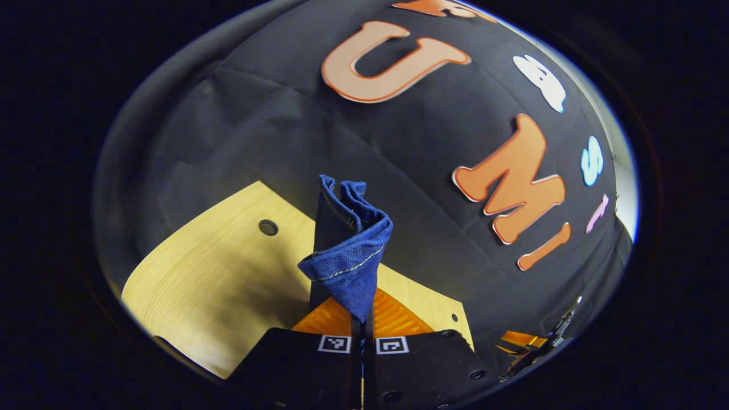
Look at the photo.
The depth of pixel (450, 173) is 408 mm.
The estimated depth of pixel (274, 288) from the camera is 323 mm.
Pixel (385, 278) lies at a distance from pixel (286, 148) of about 567 mm.
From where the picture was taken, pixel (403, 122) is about 359 mm away.
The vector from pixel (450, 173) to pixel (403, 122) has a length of 180 mm.
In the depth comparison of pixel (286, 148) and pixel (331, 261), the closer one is pixel (331, 261).
